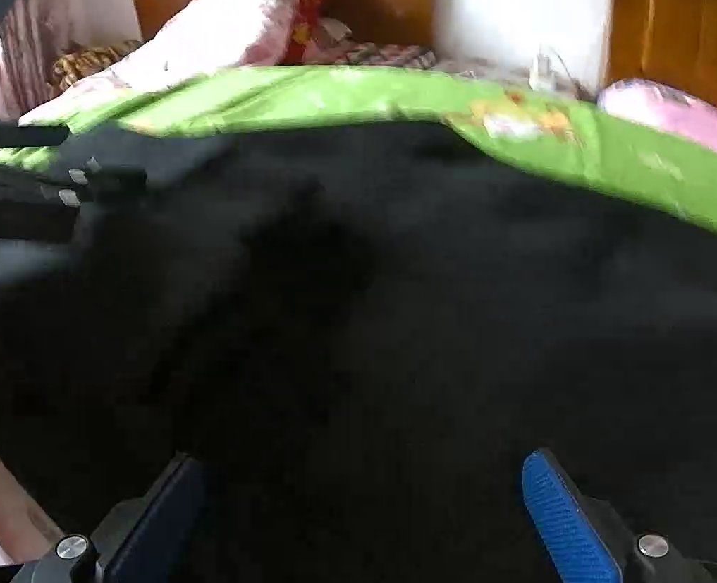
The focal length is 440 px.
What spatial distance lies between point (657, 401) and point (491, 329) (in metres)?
0.068

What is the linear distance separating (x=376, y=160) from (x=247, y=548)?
8.18 inches

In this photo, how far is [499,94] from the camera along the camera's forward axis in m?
0.410

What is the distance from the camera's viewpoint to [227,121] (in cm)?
37.0

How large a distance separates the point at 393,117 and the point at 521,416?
8.30 inches

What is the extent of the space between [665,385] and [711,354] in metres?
0.030

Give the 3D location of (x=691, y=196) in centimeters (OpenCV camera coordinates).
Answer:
(25.1, -8.1, 25.6)

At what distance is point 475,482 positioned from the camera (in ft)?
0.373

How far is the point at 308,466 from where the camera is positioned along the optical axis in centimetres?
12.1

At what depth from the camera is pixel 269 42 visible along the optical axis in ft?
3.622

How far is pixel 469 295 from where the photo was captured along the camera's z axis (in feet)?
0.561

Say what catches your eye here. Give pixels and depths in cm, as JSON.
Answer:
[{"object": "black pants", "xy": [504, 368], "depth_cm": 14.4}]

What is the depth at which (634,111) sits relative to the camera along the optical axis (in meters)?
0.816

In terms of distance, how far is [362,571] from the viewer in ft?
0.318

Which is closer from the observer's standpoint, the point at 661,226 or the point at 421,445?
the point at 421,445

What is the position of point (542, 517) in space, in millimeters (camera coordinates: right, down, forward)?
(45, 54, 90)

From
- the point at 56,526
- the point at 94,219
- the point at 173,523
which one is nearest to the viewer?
the point at 173,523

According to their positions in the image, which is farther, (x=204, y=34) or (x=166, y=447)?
(x=204, y=34)
